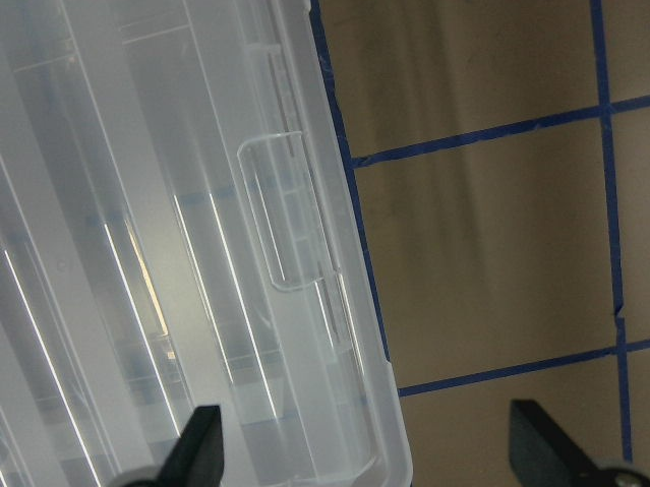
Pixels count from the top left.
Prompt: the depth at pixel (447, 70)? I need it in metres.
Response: 0.417 m

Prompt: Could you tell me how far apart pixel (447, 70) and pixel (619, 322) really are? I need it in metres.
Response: 0.305 m

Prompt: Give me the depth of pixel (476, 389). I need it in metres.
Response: 0.489 m

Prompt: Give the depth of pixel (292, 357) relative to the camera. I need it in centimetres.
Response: 31.4 cm

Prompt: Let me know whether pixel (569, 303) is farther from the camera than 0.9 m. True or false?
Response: False

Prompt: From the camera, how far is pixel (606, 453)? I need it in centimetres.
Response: 50.9 cm

